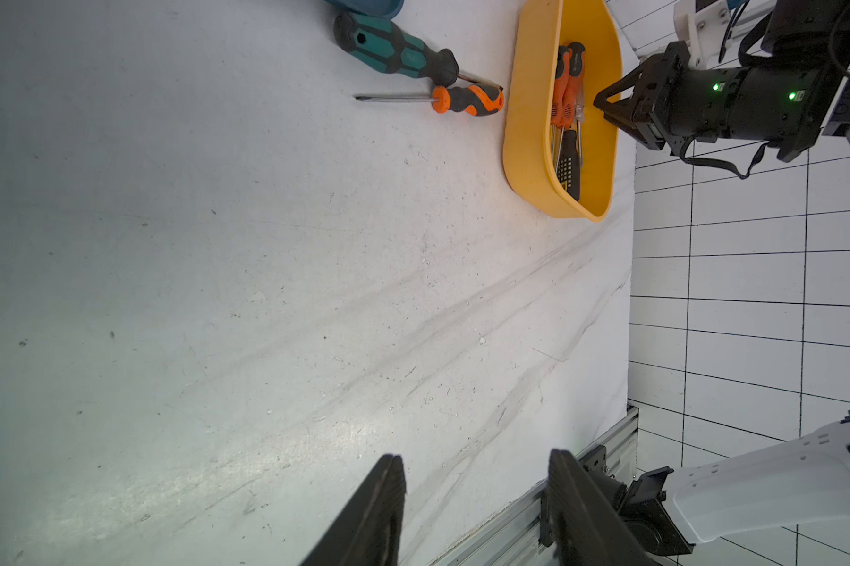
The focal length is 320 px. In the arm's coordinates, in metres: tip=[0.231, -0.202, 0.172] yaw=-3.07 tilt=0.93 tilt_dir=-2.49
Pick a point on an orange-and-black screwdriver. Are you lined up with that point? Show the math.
Orange-and-black screwdriver: at (475, 99)
Going straight down, the gripper lands at: (282, 367)
Offset right in the image ~ 0.151 m
Offset up in the image ~ 0.204 m
Image right, in the arm's axes = (cos(yaw), sin(yaw)) = (cos(-3.07), sin(-3.07)) = (-0.997, -0.072)
Image up, in the arm's axes = (-sin(yaw), cos(yaw)) = (0.072, -0.997)
Move = offset right * image right + offset up * image up = 0.151 * (-0.997, -0.072) + 0.204 * (0.072, -0.997) = (-0.136, -0.214) m
Goal = tip + move = (0.231, -0.202) + (-0.136, -0.214) = (0.095, -0.416) m
Distance to move = sqrt((-0.136)**2 + (-0.214)**2) = 0.254 m
Lined up (within 0.02 m)? 0.254 >= 0.02, so no
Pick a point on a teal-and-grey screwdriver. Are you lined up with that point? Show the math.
Teal-and-grey screwdriver: at (372, 38)
Going straight down, the gripper lands at: (282, 367)
Offset right in the image ~ 0.045 m
Offset up in the image ~ 0.199 m
Image right, in the arm's axes = (cos(yaw), sin(yaw)) = (cos(-3.07), sin(-3.07)) = (-0.997, -0.072)
Image up, in the arm's axes = (-sin(yaw), cos(yaw)) = (0.072, -0.997)
Move = offset right * image right + offset up * image up = 0.045 * (-0.997, -0.072) + 0.199 * (0.072, -0.997) = (-0.031, -0.202) m
Goal = tip + move = (0.231, -0.202) + (-0.031, -0.202) = (0.200, -0.404) m
Distance to move = sqrt((-0.031)**2 + (-0.202)**2) = 0.204 m
Lined up (within 0.02 m)? 0.204 >= 0.02, so no
